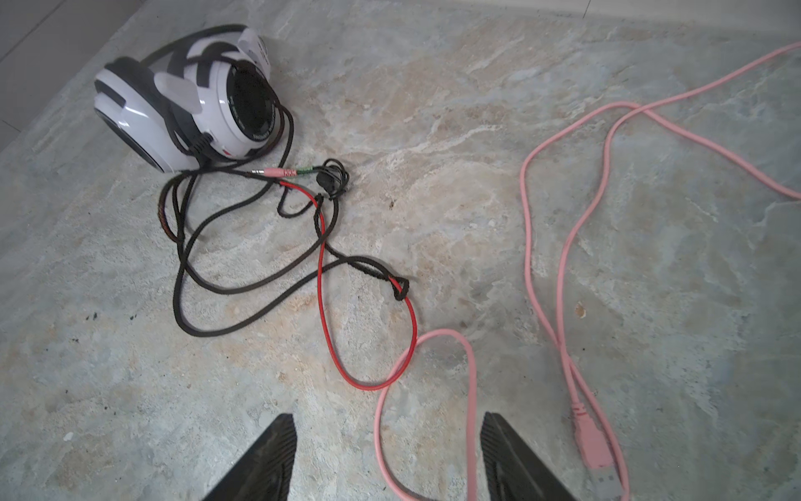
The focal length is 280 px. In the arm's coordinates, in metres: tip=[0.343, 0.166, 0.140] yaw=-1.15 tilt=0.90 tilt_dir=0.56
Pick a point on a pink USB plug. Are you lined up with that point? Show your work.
Pink USB plug: pixel (591, 443)
Going straight down, the gripper lands at: (412, 417)
Gap right in the picture ≈ 0.117 m
Gap up in the picture ≈ -0.015 m
Picture right, in the arm's axes = (cos(yaw), sin(yaw)) = (cos(-1.15), sin(-1.15)) = (0.408, -0.913)
Picture up, in the arm's axes = (-sin(yaw), cos(yaw)) = (0.913, 0.408)
Move = gap right × picture right + gap up × picture up = 0.117 × (0.408, -0.913) + (-0.015) × (0.913, 0.408) = (0.034, -0.113) m
Goal = tip + move = (0.343, 0.166) + (0.034, -0.113) = (0.377, 0.053) m
Length of the move = √(0.034² + (-0.113)²) = 0.118 m
Lined up (within 0.02 m)? 0.118 ≥ 0.02, so no
